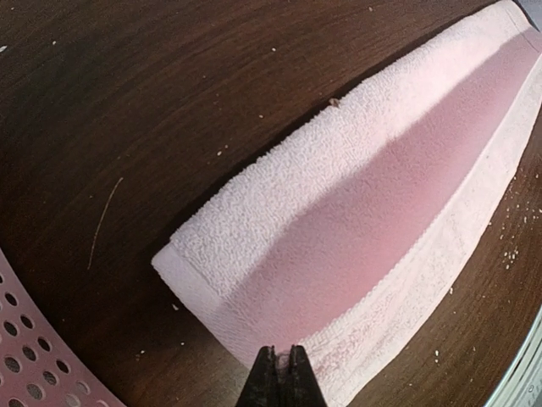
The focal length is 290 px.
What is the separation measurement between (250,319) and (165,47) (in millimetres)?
175

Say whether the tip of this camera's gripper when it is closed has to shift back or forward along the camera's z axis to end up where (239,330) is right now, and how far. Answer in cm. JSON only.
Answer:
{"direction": "forward", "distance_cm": 5.3}

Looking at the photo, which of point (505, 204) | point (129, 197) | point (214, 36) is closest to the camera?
point (129, 197)

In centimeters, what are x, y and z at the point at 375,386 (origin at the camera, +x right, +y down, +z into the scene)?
(6.8, 12.1, 16.5)

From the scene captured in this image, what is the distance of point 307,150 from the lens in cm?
16.6

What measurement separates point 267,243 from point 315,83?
4.28 inches

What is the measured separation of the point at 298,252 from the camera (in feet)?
0.518

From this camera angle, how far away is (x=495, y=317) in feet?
0.656

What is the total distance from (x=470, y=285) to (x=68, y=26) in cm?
37.1

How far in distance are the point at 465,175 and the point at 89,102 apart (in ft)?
0.906

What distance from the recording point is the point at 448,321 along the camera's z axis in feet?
0.605

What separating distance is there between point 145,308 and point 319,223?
109mm

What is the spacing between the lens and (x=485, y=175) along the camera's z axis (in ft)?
0.674

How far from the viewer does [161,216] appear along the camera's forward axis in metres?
0.145

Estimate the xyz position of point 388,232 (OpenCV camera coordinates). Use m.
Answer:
(0.070, 0.013, 0.173)

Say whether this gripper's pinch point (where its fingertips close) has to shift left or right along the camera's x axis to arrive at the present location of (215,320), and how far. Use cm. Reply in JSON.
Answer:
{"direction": "left", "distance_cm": 3.5}

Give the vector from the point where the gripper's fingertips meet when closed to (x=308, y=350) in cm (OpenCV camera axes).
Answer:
(1.7, 2.8, 5.9)

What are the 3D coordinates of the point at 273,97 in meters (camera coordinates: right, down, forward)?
(-0.003, -0.070, 0.167)

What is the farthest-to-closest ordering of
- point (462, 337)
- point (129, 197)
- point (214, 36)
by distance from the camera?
1. point (462, 337)
2. point (214, 36)
3. point (129, 197)

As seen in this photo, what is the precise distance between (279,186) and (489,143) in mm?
208

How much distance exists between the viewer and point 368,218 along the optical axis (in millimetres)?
170

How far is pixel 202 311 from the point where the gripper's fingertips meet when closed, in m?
0.066

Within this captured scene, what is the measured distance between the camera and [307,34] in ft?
0.586

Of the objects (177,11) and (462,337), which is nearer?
(177,11)

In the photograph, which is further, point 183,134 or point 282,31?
point 282,31

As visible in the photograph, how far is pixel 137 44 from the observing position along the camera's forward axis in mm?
150
